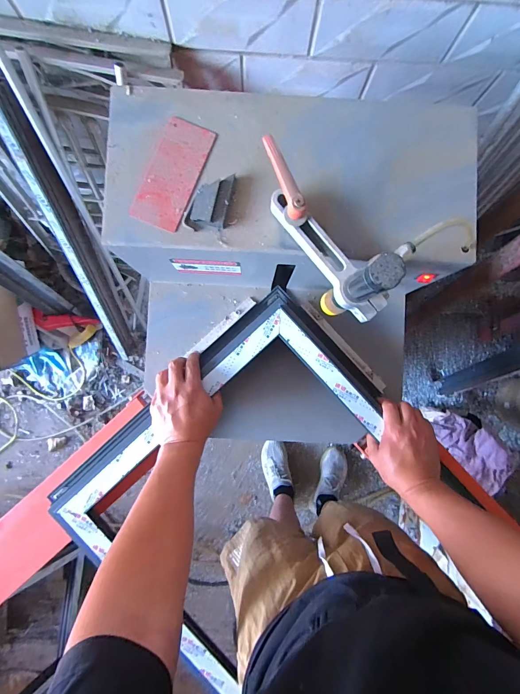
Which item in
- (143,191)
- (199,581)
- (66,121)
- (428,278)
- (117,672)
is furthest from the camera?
(199,581)

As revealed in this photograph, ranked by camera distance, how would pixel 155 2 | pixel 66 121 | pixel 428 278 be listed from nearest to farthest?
1. pixel 428 278
2. pixel 155 2
3. pixel 66 121

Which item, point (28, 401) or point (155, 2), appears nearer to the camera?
point (155, 2)

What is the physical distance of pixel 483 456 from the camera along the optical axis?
3.561 feet

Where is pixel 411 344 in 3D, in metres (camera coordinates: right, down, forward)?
(0.672, -0.013, 1.435)

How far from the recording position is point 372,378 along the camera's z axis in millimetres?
621

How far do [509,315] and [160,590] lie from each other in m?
1.558

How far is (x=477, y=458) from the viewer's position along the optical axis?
1.094 meters

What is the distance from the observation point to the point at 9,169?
2.943ft

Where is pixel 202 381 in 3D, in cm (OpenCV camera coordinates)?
(-9.9, 6.0, 55.6)

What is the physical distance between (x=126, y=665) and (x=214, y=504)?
123.0 centimetres

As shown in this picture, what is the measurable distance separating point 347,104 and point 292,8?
0.918 ft

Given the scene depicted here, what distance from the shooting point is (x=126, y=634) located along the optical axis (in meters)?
0.282

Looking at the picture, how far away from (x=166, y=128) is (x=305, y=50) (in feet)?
1.355

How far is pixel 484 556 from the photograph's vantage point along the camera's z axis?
14.83 inches

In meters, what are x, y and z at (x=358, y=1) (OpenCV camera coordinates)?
(0.165, -0.580, 0.542)

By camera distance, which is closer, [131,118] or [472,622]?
[472,622]

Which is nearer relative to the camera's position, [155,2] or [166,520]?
[166,520]

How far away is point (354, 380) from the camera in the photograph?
582 mm

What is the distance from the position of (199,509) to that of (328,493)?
0.551 meters

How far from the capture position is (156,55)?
2.082 feet

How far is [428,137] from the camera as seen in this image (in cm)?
44.6

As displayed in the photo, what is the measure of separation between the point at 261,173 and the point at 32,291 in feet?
3.519
